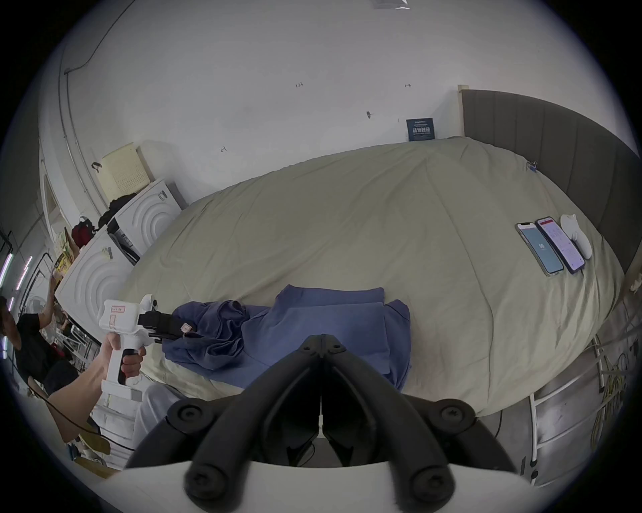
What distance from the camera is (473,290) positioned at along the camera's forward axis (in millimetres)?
230

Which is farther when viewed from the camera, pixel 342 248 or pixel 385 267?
pixel 342 248

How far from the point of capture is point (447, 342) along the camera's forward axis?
0.198m

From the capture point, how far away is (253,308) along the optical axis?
0.320 meters

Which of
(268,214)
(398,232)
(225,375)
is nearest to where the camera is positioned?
(225,375)

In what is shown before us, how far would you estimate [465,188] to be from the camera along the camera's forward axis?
15.62 inches

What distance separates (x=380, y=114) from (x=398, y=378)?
1.221 meters

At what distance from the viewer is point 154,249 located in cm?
80.6

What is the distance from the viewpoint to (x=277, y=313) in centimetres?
29.0

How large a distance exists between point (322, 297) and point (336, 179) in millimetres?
493

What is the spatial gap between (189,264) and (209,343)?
0.395m

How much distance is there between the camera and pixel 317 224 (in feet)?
1.511

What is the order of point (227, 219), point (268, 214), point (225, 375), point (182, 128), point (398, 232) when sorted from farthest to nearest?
point (182, 128)
point (227, 219)
point (268, 214)
point (398, 232)
point (225, 375)

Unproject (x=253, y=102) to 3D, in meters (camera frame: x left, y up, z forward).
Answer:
(0.415, 0.951, 0.863)

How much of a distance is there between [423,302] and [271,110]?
124.6 centimetres

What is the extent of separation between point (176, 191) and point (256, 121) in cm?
101.9

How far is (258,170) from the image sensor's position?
1.187 m

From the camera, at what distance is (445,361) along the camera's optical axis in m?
0.182

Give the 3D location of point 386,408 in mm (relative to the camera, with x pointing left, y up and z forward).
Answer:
(-21, -49, 46)

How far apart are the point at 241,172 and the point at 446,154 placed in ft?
4.129

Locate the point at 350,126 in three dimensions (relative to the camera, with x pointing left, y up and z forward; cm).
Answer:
(-17.6, 77.5, 94.9)

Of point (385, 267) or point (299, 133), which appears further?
point (299, 133)

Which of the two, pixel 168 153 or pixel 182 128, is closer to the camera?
pixel 182 128
